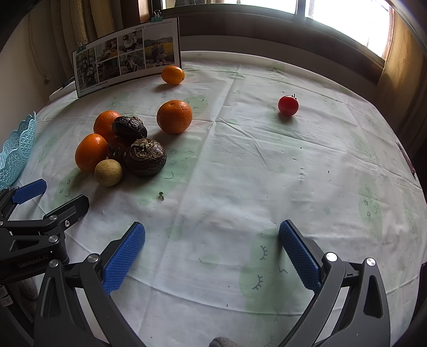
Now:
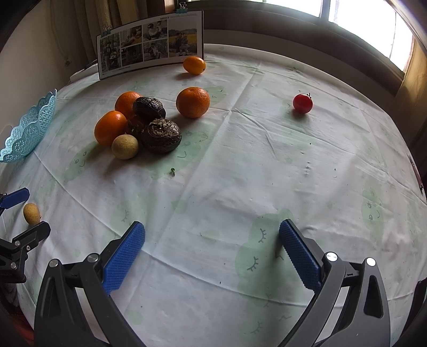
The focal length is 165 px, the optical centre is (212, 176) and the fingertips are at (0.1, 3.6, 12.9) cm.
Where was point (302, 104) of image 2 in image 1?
[287, 106]
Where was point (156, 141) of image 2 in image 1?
[140, 164]
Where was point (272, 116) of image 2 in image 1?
[258, 122]
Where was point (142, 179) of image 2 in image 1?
[131, 206]
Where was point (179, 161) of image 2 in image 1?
[167, 183]
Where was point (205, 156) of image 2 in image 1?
[194, 175]
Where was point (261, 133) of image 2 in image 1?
[249, 143]
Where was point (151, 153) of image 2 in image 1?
[136, 177]
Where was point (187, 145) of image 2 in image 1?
[173, 164]
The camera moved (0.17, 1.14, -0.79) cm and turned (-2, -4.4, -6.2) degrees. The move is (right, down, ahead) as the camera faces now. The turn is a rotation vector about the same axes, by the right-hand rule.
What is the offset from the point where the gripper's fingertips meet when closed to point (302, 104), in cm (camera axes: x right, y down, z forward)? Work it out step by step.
Match in image 1: (287, 106)
Lens distortion: too large to triangulate
Estimated depth ~ 18.6 cm
Right of the camera ~ 12.4 cm
Down from the camera ~ -9.9 cm
From the fingertips = (right, down, depth) - fingertips = (12.4, -9.9, 18.6) - (0.1, 3.6, 12.9) = (12.3, -13.5, 5.7) cm
Between the fingers? no
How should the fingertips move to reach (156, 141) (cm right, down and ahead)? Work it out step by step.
Match in image 1: (140, 164)
Lens distortion: too large to triangulate
Estimated depth ~ 14.1 cm
Right of the camera ~ -5.0 cm
Down from the camera ~ -3.1 cm
From the fingertips = (right, down, depth) - fingertips = (-5.0, -3.1, 14.1) - (0.1, 3.6, 12.9) = (-5.1, -6.7, 1.2) cm
Between the fingers? no
